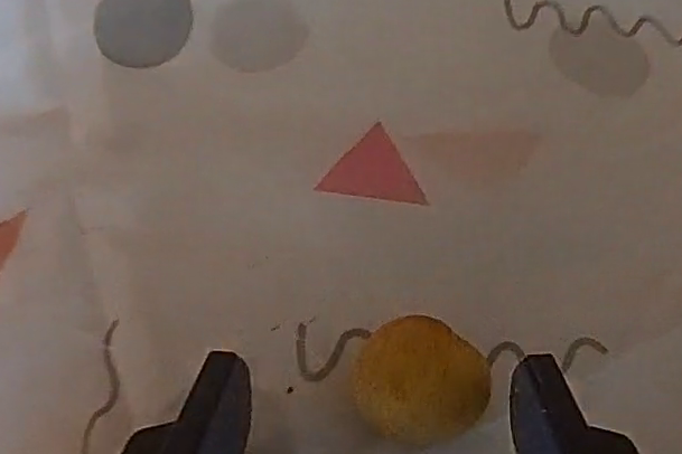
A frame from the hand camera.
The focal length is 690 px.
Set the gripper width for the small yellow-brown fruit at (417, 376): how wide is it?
2.6 cm
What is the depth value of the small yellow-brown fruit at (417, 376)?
12.4 cm
